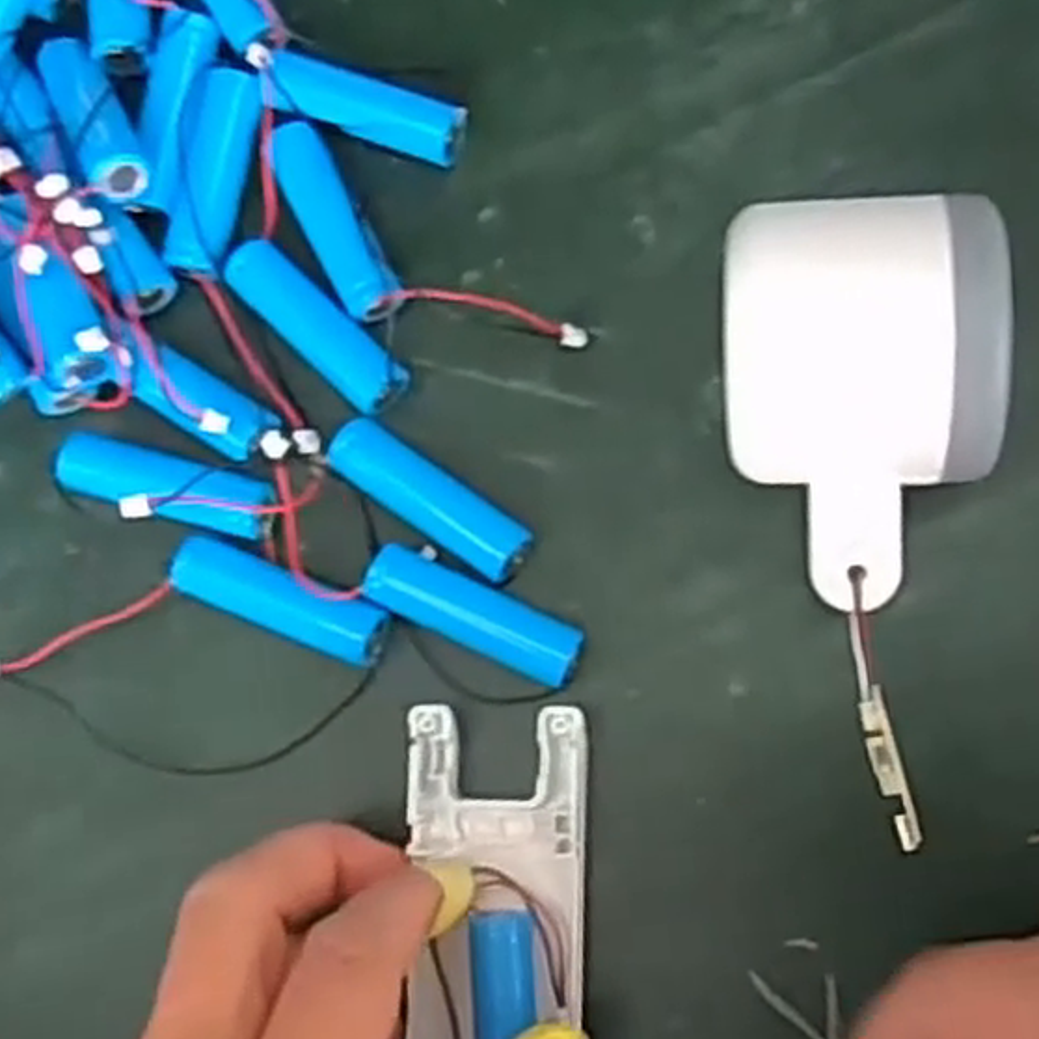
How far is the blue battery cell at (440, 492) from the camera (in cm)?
31.1
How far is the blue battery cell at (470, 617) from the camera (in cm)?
30.4
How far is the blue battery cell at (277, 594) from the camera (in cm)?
30.8
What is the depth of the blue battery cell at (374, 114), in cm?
32.2
